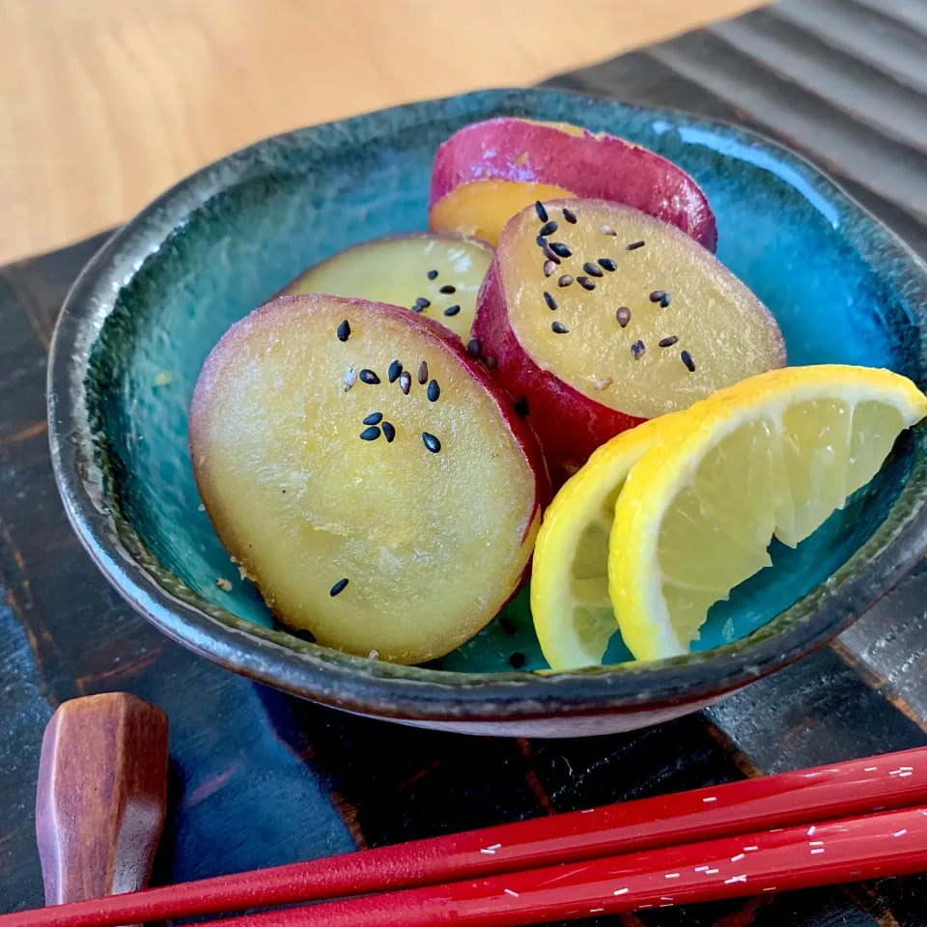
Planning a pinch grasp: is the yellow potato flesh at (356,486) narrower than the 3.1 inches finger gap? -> yes
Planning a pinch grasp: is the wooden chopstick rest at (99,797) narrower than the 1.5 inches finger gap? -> yes
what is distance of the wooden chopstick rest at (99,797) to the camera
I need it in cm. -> 15.3 centimetres
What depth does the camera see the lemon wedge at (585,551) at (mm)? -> 154 millimetres
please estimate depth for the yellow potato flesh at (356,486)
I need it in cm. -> 15.9 centimetres
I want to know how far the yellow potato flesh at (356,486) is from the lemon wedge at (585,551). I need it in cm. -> 3.2 centimetres
